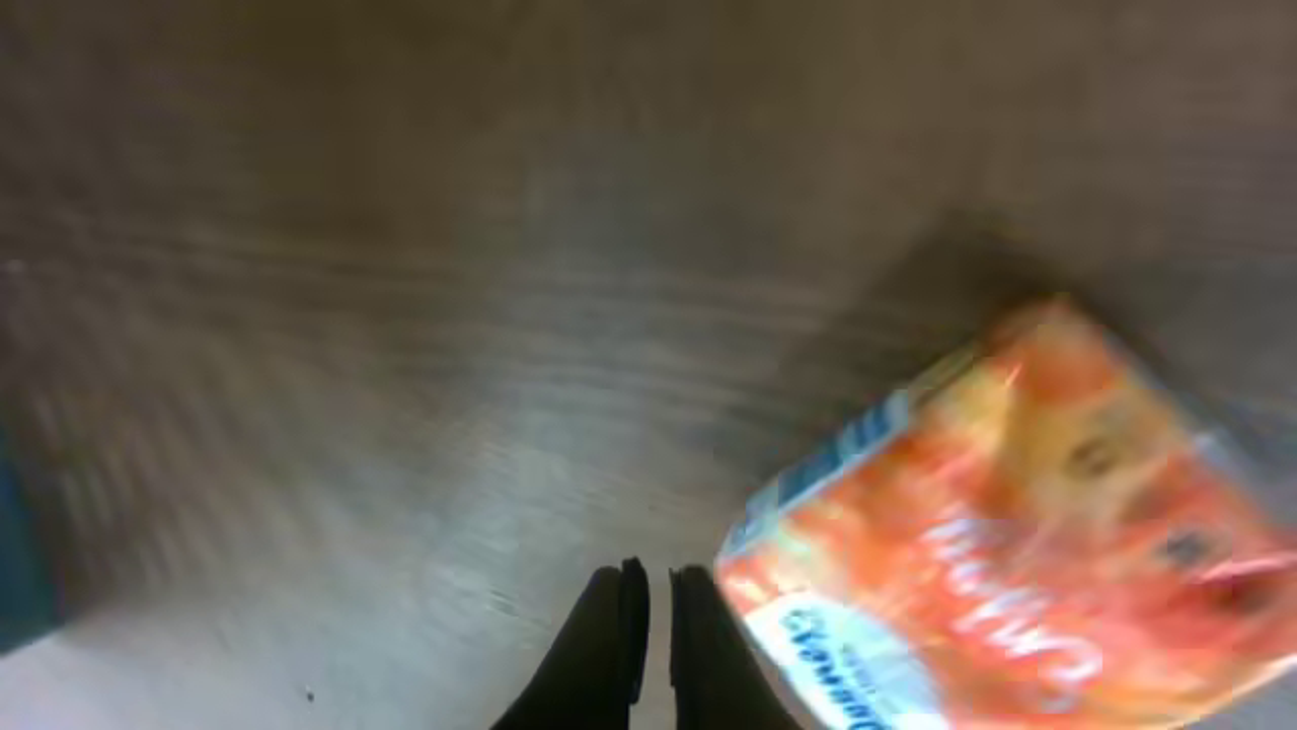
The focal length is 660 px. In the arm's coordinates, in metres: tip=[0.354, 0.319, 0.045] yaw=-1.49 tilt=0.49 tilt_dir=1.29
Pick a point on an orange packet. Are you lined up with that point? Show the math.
Orange packet: pixel (1016, 548)
Where the gripper would land: (753, 471)
Offset right in the image ≈ 0.048 m
Offset up in the image ≈ 0.005 m (measured parallel to the ground, though from here the point appears below the landing spot)
Image right, in the arm's axes = (cos(yaw), sin(yaw)) = (cos(-1.49), sin(-1.49)) = (0.081, -0.997)
Image up, in the arm's axes = (-sin(yaw), cos(yaw)) = (0.997, 0.081)
Move = offset right · image right + offset up · image up = 0.048 · (0.081, -0.997) + 0.005 · (0.997, 0.081) = (0.009, -0.047) m
Target = tip + move = (0.354, 0.319) + (0.009, -0.047) = (0.363, 0.272) m
Distance to move = √(0.009² + (-0.047)²) = 0.048 m
Lined up (within 0.02 m)? 0.048 ≥ 0.02, so no
